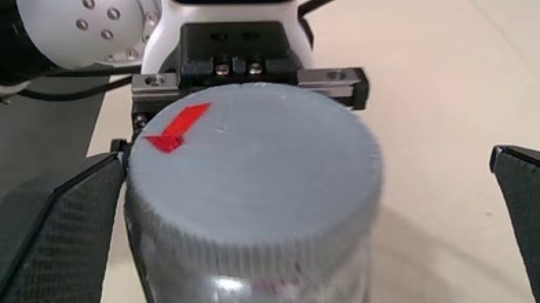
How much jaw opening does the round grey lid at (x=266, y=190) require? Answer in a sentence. To fit around the round grey lid at (x=266, y=190), the fingers should spread 4.5 cm.
